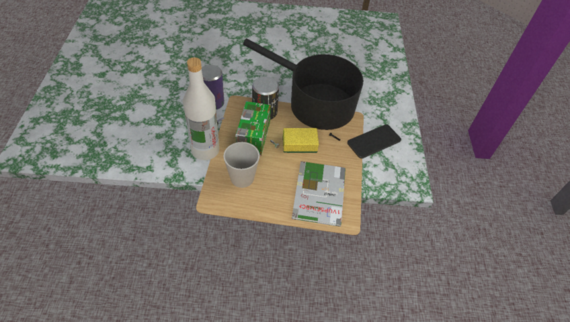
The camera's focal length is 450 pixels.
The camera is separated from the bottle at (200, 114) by 1.05 m.
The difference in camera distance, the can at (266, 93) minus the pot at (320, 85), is -0.19 m.
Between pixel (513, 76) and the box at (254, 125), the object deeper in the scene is pixel (513, 76).
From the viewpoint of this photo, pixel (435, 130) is 2.52 m away.
